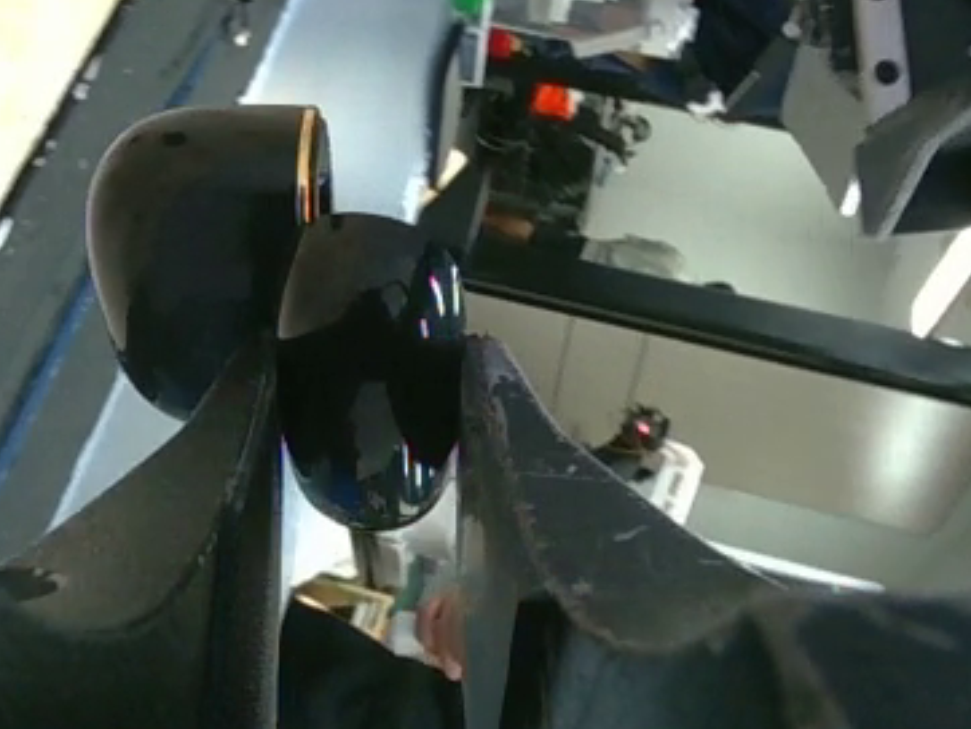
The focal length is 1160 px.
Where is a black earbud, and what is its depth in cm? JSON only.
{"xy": [371, 306], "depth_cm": 12.5}
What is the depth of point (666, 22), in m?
1.088
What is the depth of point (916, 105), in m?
0.214
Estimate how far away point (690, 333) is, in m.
4.513
